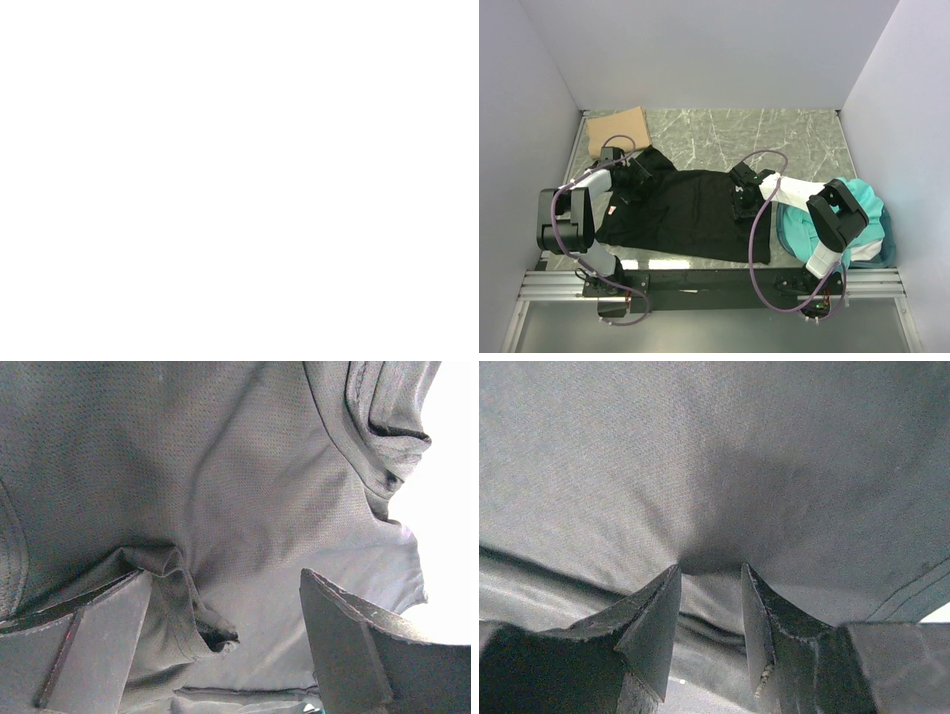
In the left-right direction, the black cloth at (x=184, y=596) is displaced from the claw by two centimetres to the left.
